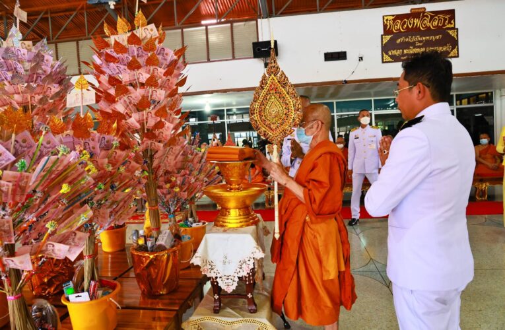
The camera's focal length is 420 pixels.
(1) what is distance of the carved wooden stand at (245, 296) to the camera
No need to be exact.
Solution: 267 cm.
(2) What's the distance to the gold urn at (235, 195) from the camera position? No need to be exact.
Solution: About 248 cm.
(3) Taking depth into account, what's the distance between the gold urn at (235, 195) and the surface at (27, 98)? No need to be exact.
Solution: Around 142 cm.
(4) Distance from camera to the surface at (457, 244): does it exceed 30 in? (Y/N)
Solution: Y
